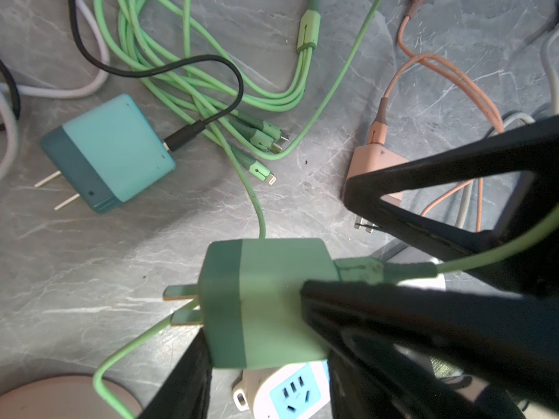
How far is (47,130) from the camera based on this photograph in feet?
0.39

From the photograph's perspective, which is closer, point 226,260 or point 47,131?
point 226,260

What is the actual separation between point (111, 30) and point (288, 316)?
16.1 cm

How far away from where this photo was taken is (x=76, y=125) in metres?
0.10

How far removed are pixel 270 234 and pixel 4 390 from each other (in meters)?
0.17

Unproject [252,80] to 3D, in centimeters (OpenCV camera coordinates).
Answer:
(-1.9, -8.3, 15.9)

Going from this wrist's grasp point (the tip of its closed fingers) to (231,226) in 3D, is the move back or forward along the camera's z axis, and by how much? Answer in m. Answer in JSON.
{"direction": "forward", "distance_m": 0.070}

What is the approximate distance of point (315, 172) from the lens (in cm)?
18.7

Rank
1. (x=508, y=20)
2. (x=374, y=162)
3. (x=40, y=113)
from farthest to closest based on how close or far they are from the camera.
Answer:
(x=508, y=20) → (x=374, y=162) → (x=40, y=113)

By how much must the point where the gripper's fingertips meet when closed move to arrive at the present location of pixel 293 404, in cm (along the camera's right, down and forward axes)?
(1.5, 8.0, 7.5)

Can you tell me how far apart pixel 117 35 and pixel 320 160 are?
14.7 centimetres

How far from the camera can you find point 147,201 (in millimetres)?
142

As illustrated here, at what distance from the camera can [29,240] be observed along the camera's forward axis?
4.79 inches

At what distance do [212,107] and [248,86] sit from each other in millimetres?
32

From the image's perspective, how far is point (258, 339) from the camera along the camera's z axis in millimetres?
80

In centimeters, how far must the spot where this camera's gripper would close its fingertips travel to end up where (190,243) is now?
8.6

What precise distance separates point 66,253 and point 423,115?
29.5cm

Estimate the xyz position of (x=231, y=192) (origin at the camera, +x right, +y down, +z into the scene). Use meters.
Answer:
(-0.034, -0.011, 0.162)

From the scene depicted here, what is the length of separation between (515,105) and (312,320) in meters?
0.37

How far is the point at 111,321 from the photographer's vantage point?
0.14m

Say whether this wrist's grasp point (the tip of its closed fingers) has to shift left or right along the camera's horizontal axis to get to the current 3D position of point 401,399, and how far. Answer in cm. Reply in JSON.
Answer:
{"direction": "right", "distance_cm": 3.4}

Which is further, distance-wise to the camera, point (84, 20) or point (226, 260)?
point (84, 20)

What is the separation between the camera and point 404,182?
3.82 inches

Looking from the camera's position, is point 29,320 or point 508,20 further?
point 508,20

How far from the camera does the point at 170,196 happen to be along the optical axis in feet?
0.48

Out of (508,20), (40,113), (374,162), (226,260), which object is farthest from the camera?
(508,20)

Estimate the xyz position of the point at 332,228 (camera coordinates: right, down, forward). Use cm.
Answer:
(4.4, 1.5, 20.0)
